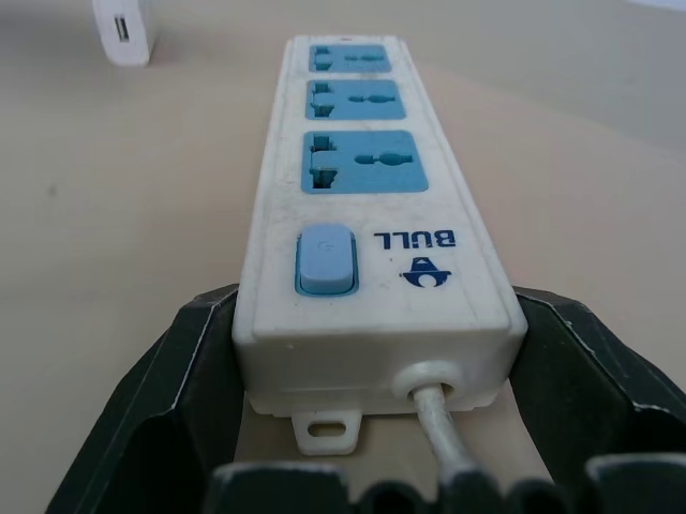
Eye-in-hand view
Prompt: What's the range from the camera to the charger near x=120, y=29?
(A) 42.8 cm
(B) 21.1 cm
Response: (B)

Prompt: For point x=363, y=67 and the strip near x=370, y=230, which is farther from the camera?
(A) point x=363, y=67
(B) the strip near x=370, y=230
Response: (A)

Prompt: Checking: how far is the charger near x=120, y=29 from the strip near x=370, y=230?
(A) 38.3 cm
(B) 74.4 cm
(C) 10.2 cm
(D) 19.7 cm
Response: (D)

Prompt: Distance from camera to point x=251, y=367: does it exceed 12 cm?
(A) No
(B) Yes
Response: (A)

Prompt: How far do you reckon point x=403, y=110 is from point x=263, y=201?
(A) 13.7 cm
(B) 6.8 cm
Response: (B)

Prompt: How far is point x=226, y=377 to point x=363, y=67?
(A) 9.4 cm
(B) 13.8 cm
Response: (B)

